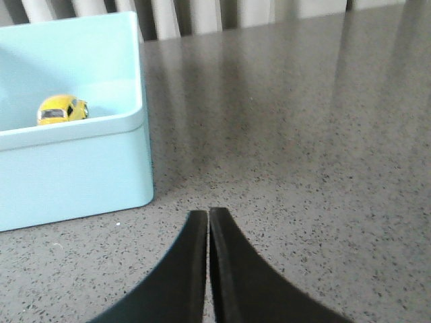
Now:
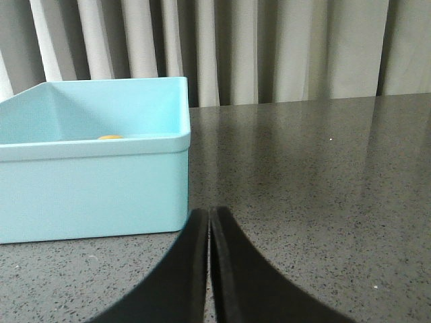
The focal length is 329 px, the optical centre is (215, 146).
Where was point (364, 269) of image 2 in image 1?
[332, 230]
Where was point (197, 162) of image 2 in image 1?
[160, 115]
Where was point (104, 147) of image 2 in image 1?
[44, 137]
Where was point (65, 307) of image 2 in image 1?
[34, 306]
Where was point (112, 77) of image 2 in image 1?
[51, 8]
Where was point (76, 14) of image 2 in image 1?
out of view
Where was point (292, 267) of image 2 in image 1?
[262, 235]
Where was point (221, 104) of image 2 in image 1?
[182, 34]
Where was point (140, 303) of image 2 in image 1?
on the gripper
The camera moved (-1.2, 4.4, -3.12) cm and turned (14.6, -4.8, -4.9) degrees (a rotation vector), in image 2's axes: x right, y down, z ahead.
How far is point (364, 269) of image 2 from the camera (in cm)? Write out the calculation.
Match in image 1: (332, 230)
Lens distortion: small
Without the rotation = (332, 230) rotated by (-14.6, 4.8, 4.9) degrees = (367, 346)
Parallax in y = 346 - 269 = 77 px
Pixels from centre = 346 - 146 = 200 px
Depth = (focal length · move down - pixels from centre · move ahead) / parallax = (329 · 4.4 - 200 · (-3.12)) / 77 = (1447.6 - (-624)) / 77 = 2071.6 / 77 = 26.9 cm
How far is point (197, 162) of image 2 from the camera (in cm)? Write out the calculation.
Match in image 1: (160, 115)
Lens distortion: small
Without the rotation = (160, 115) rotated by (-14.6, 4.8, 4.9) degrees = (187, 196)
Parallax in y = 196 - 162 = 34 px
Pixels from centre = 196 - 146 = 50 px
Depth = (focal length · move down - pixels from centre · move ahead) / parallax = (329 · 4.4 - 50 · (-3.12)) / 34 = (1447.6 - (-156)) / 34 = 1603.6 / 34 = 47.2 cm
